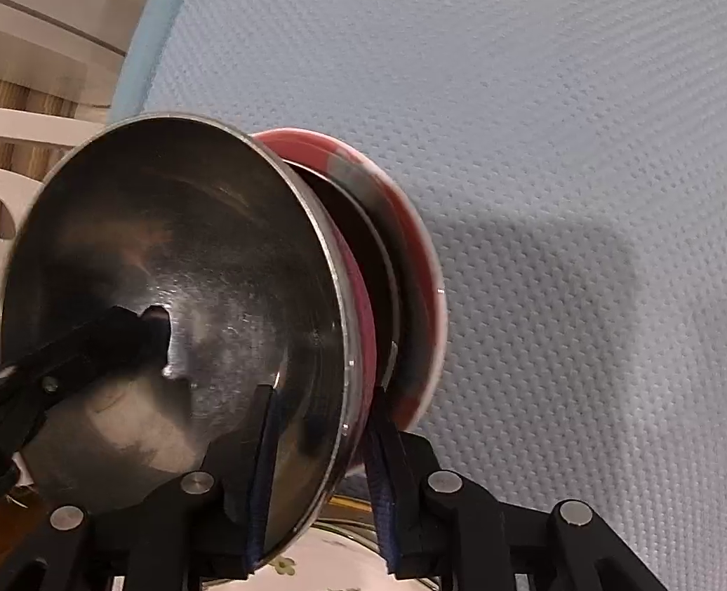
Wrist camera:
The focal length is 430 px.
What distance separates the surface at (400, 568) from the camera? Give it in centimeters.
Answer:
6.7 cm
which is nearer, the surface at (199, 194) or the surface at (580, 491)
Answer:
the surface at (199, 194)
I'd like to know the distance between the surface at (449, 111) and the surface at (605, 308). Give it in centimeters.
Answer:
10.3 cm
